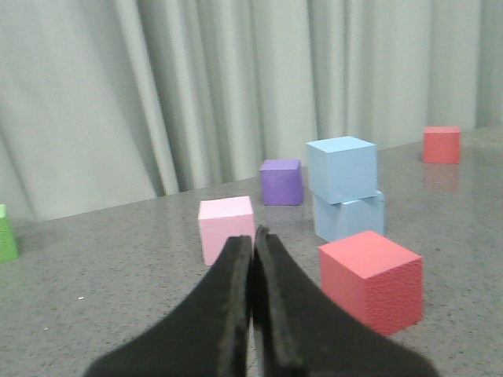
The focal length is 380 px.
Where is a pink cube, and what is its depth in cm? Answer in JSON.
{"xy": [225, 217], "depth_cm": 43.5}
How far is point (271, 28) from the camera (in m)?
0.734
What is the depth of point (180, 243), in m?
0.516
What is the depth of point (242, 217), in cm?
43.5
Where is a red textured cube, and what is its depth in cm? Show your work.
Location: (371, 275)
Edges: (322, 284), (421, 281)
Apparent size = sqrt((421 - 322)**2 + (284 - 281)**2) = 99 px
Real size ~ 8.3 cm
Depth = focal length * real size / apparent size = 380 * 8.3 / 99 = 31.9 cm
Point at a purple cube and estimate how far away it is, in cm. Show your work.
Location: (280, 174)
Edges: (281, 159), (281, 204)
Apparent size = 204 - 159 = 45 px
Real size ~ 7.4 cm
Depth = focal length * real size / apparent size = 380 * 7.4 / 45 = 62.5 cm
